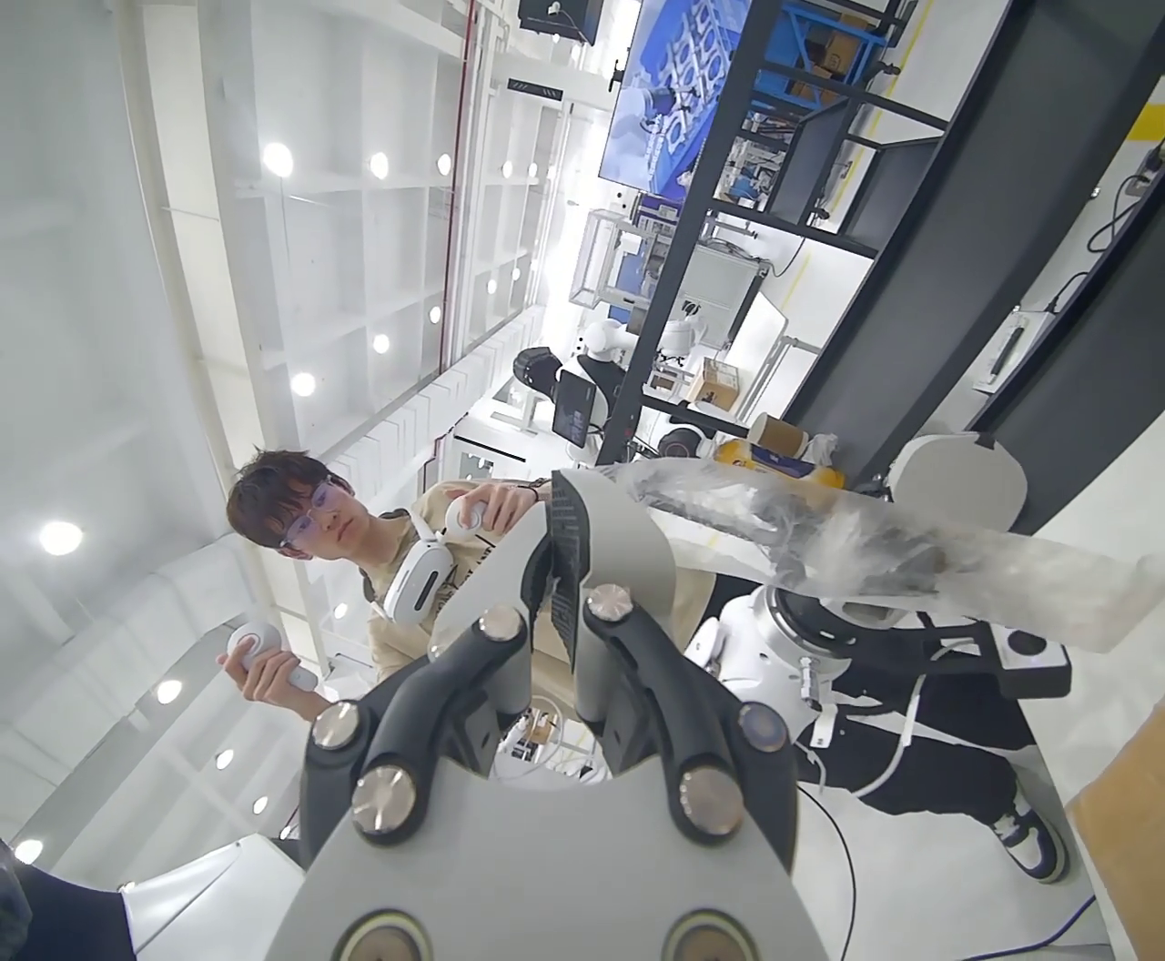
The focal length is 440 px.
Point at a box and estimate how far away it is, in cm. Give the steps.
Pixel: (717, 385)
Endpoints: (695, 378), (739, 392)
Apparent size = sqrt((739 - 695)**2 + (392 - 378)**2) = 46 px
Actual size ~ 15.7 cm
Depth = focal length * actual size / apparent size = 440 * 15.7 / 46 = 150.2 cm
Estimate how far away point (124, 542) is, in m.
2.389
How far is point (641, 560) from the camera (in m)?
0.100
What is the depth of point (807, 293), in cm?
232.1
